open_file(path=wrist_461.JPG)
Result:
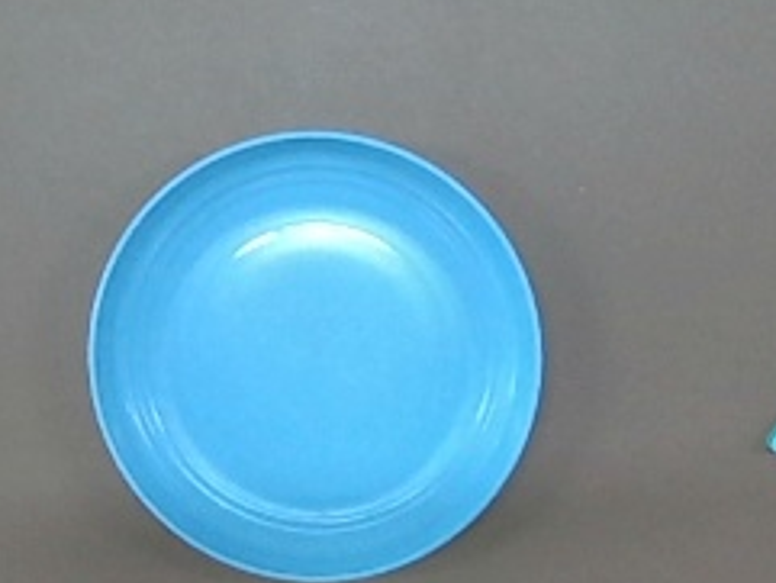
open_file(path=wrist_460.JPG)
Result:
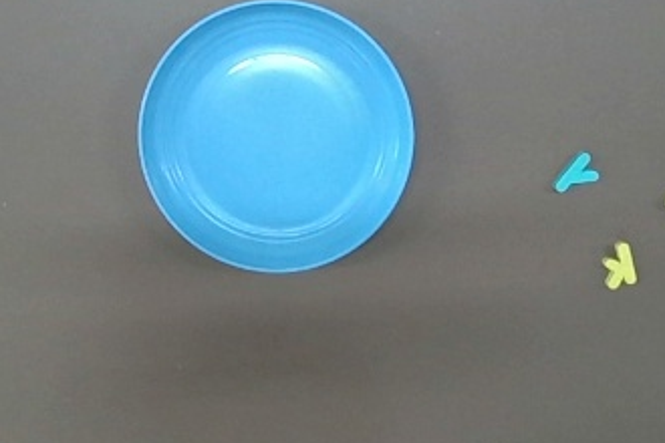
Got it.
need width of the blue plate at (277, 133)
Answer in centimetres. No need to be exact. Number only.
20

